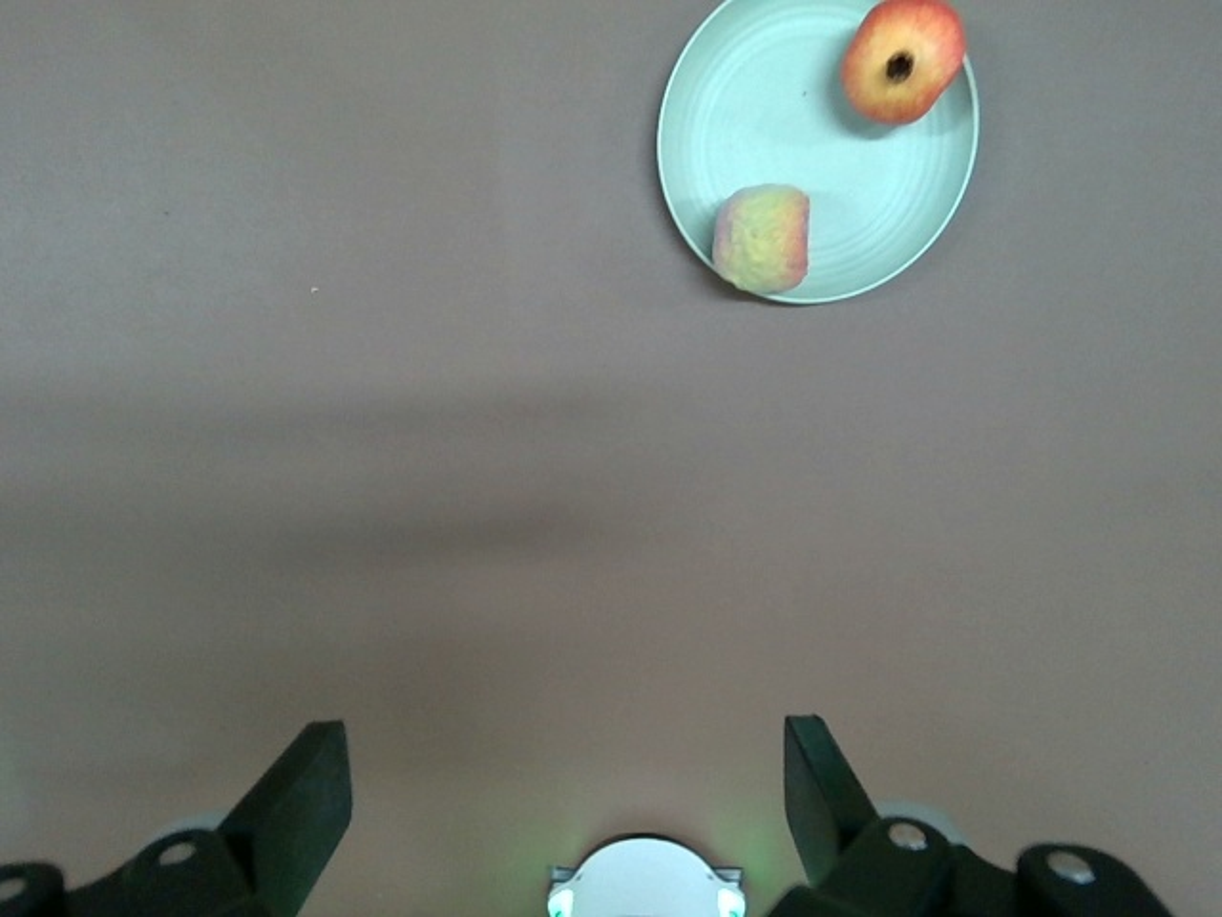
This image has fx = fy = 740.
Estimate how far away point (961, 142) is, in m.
0.527
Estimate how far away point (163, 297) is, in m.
0.592
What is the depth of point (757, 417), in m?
0.597
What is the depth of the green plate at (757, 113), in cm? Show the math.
Actual span ~ 22.8 cm
Edges: (657, 152), (974, 152)
Span in the image = 974 - 657 = 317 px
Distance = focal length * actual span / span in the image = 740 * 22.8 / 317 = 53.2 cm
